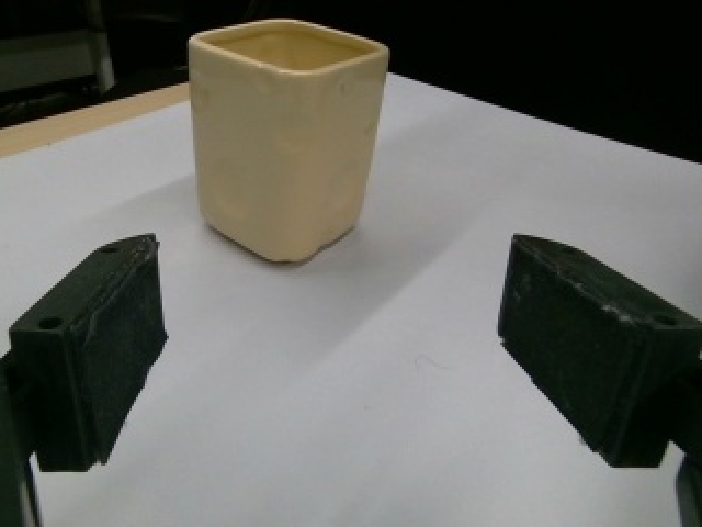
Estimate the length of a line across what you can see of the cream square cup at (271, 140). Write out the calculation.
True size: about 9.7 cm
Edges: (194, 140), (374, 140)
Size in the image = 374 - 194 = 180 px
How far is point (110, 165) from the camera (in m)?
0.356
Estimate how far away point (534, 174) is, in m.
0.393
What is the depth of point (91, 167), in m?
0.350
